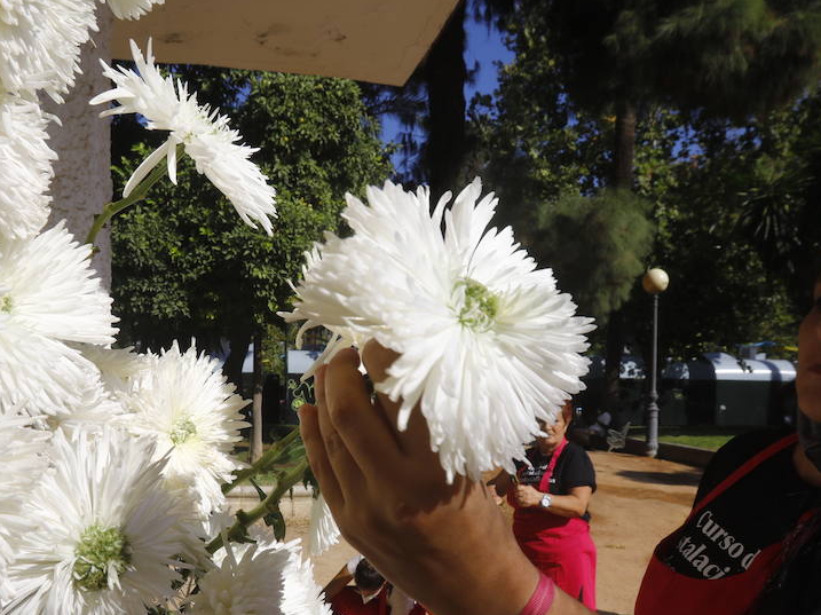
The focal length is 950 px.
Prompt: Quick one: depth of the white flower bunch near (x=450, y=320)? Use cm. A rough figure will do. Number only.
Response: 38

